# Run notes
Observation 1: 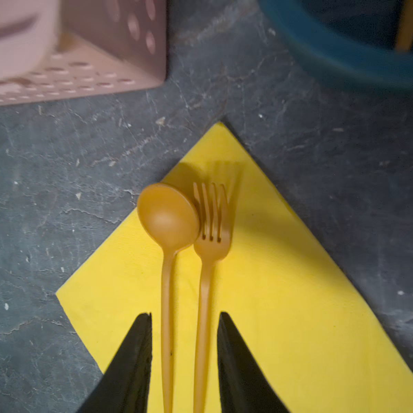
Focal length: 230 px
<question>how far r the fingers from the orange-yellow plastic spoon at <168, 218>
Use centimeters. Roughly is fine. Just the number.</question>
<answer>6</answer>
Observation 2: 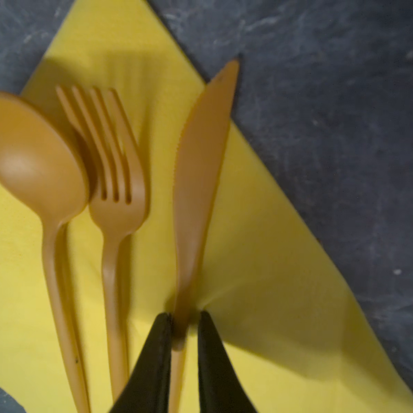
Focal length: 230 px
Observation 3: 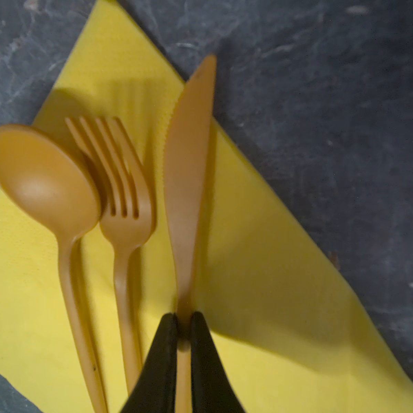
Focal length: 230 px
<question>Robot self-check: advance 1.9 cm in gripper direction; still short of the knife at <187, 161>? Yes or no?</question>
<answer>No.</answer>
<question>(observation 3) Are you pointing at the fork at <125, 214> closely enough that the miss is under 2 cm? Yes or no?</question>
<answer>No.</answer>
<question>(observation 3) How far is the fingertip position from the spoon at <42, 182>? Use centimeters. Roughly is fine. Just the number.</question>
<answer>7</answer>
